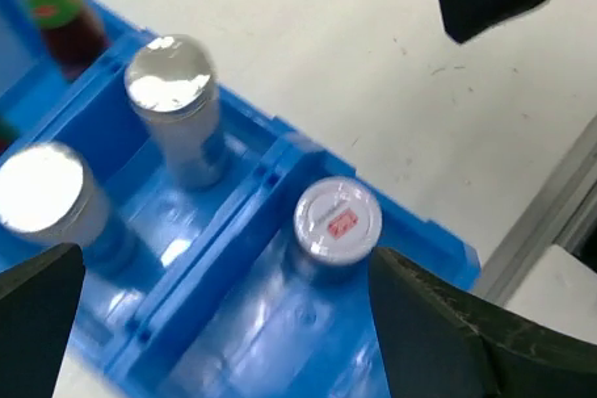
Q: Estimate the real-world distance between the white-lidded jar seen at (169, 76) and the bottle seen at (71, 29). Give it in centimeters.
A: 10.8cm
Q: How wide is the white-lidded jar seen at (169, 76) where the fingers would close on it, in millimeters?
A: 54mm
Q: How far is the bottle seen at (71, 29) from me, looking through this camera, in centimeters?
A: 39.2cm
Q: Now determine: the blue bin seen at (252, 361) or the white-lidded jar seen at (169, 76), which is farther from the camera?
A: The blue bin
